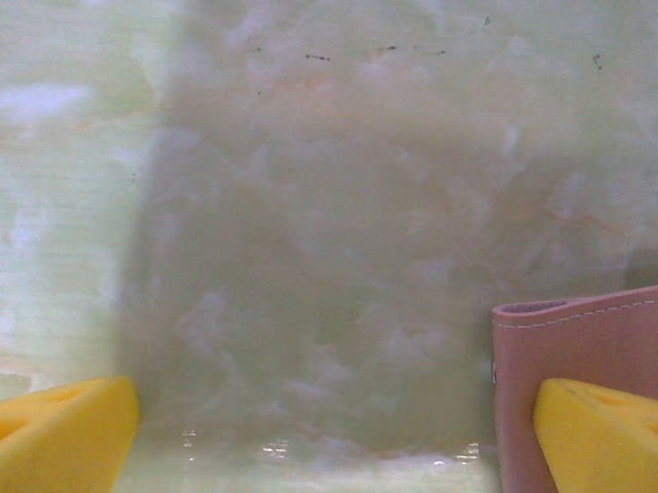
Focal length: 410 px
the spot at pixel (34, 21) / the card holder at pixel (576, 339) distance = 14 centimetres
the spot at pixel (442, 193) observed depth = 10 centimetres
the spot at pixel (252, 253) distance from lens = 9 centimetres
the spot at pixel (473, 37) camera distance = 9 centimetres
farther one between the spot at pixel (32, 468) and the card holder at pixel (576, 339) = the card holder at pixel (576, 339)
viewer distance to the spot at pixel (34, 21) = 9 centimetres
